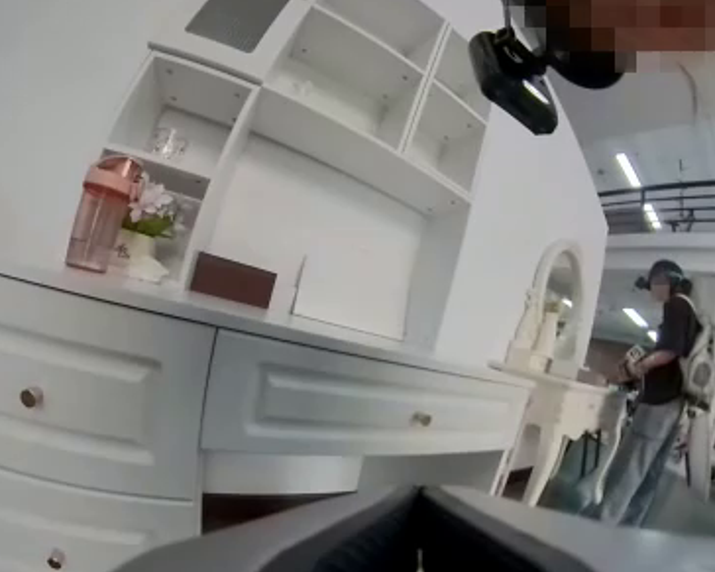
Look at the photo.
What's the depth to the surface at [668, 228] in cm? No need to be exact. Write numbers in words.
two hundred eighty-one centimetres
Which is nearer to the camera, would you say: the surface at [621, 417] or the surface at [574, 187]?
the surface at [621, 417]
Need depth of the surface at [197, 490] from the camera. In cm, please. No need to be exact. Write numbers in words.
thirty centimetres
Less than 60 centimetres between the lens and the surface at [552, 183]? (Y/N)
N
